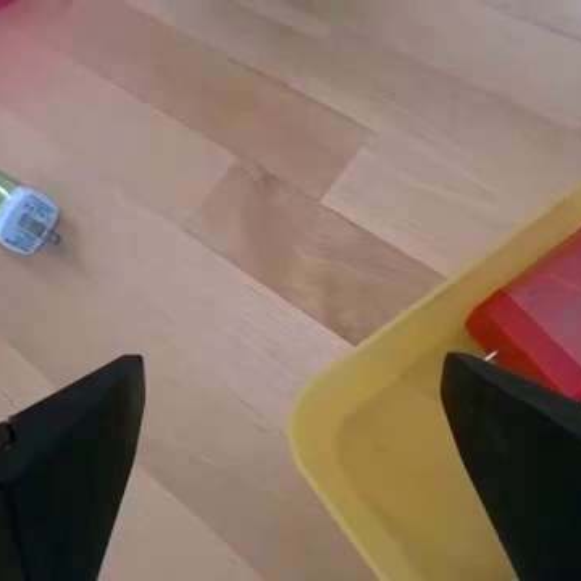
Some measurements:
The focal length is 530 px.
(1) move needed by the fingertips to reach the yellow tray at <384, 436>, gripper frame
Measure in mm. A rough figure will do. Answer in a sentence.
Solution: You'd move 41 millimeters to the right, 69 millimeters down and 76 millimeters forward.
